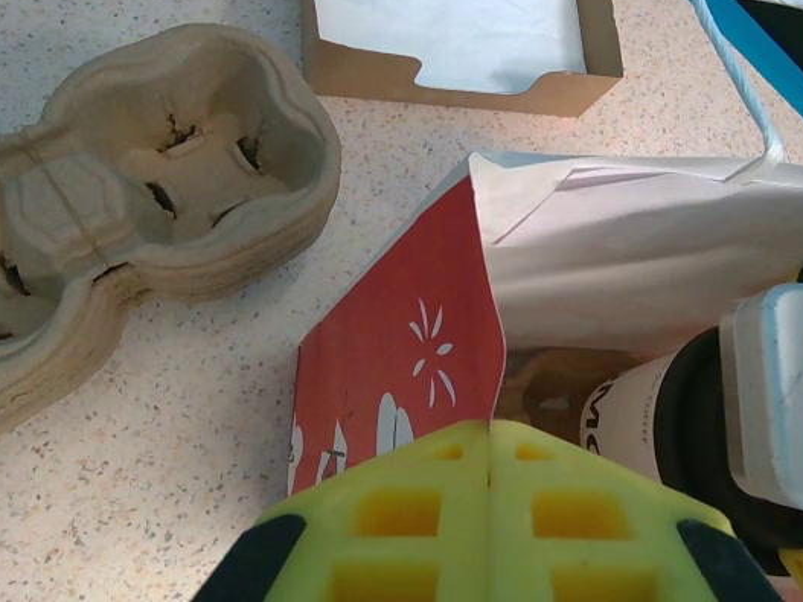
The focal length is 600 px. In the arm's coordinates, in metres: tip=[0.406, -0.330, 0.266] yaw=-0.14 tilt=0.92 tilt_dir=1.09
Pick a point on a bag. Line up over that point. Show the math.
Bag: at (406, 343)
Where the gripper would land: (299, 459)
Gap right in the image ≈ -0.003 m
Gap up in the image ≈ 0.024 m
Image right, in the arm's axes = (cos(yaw), sin(yaw)) = (cos(-0.14), sin(-0.14)) = (0.990, -0.140)
Image up, in the arm's axes = (-sin(yaw), cos(yaw)) = (0.140, 0.990)
Move = gap right · image right + gap up · image up = -0.003 · (0.990, -0.140) + 0.024 · (0.140, 0.990) = (0.000, 0.024) m
New position = tip + move = (0.406, -0.330) + (0.000, 0.024) = (0.406, -0.306) m
Distance to move = √(0.000² + 0.024²) = 0.024 m
Lined up before moving (within 0.02 m)? 0.024 ≥ 0.02, so no
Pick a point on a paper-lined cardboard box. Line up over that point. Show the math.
Paper-lined cardboard box: at (451, 76)
Where the gripper would land: (299, 459)
Gap right in the image ≈ 0.069 m
Gap up in the image ≈ 0.242 m
Image right, in the arm's axes = (cos(yaw), sin(yaw)) = (cos(-0.14), sin(-0.14)) = (0.990, -0.140)
Image up, in the arm's axes = (-sin(yaw), cos(yaw)) = (0.140, 0.990)
Move = gap right · image right + gap up · image up = 0.069 · (0.990, -0.140) + 0.242 · (0.140, 0.990) = (0.102, 0.230) m
New position = tip + move = (0.406, -0.330) + (0.102, 0.230) = (0.508, -0.100) m
Distance to move = √(0.102² + 0.230²) = 0.252 m
Lined up before moving (within 0.02 m)? 0.252 ≥ 0.02, so no
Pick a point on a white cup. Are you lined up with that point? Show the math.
White cup: at (634, 404)
Where the gripper would land: (299, 459)
Gap right in the image ≈ 0.109 m
Gap up in the image ≈ 0.021 m
Image right, in the arm's axes = (cos(yaw), sin(yaw)) = (cos(-0.14), sin(-0.14)) = (0.990, -0.140)
Image up, in the arm's axes = (-sin(yaw), cos(yaw)) = (0.140, 0.990)
Move = gap right · image right + gap up · image up = 0.109 · (0.990, -0.140) + 0.021 · (0.140, 0.990) = (0.111, 0.006) m
New position = tip + move = (0.406, -0.330) + (0.111, 0.006) = (0.517, -0.324) m
Distance to move = √(0.111² + 0.006²) = 0.111 m
Lined up (within 0.02 m)? 0.111 ≥ 0.02, so no
